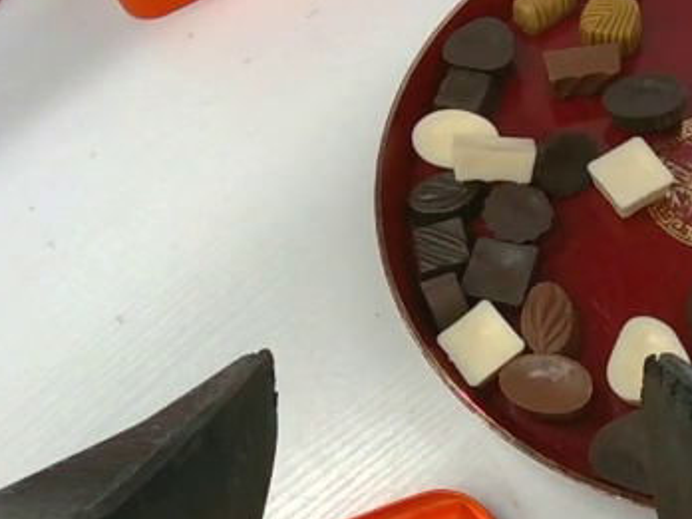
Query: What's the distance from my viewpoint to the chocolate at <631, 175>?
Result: 0.35 m
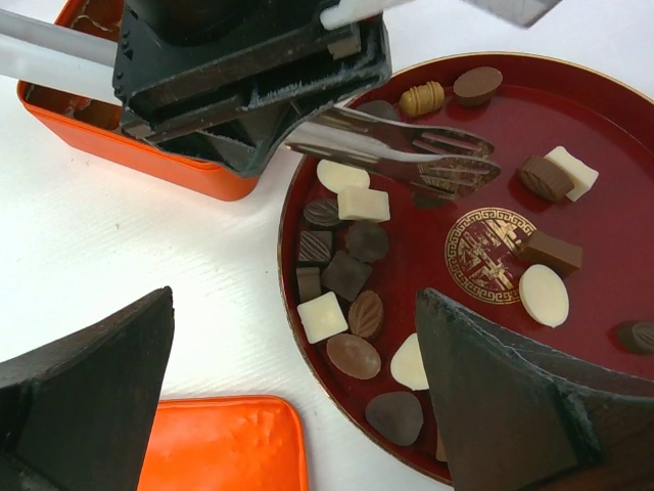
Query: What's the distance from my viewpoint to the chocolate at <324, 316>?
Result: 0.29 m
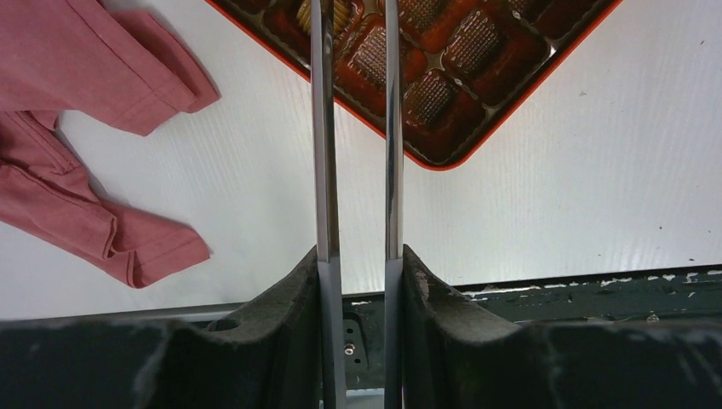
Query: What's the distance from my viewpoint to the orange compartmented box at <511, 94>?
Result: 0.20 m
